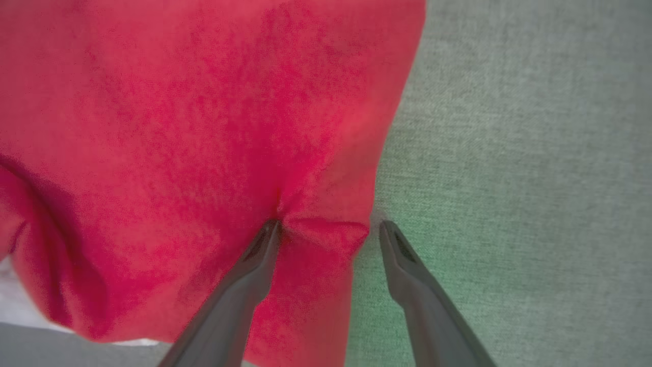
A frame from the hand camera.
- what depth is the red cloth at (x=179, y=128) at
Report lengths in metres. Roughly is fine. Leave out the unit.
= 0.11
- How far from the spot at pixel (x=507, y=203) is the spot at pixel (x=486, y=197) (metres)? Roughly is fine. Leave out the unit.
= 0.01
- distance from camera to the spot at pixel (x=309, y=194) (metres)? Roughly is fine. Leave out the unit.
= 0.10
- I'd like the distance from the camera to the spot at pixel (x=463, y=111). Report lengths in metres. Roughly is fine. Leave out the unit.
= 0.10
